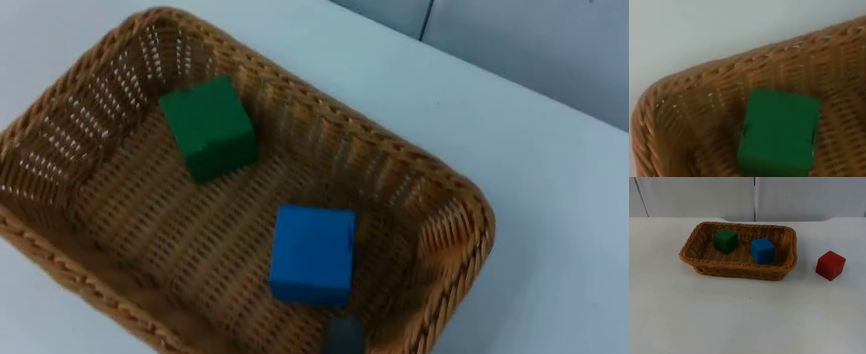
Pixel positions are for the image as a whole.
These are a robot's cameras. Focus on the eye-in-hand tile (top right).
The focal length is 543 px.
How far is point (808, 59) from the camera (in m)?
0.391
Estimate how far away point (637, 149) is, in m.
0.344
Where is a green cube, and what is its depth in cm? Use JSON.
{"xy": [779, 135], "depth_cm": 35.5}
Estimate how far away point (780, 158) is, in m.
0.349
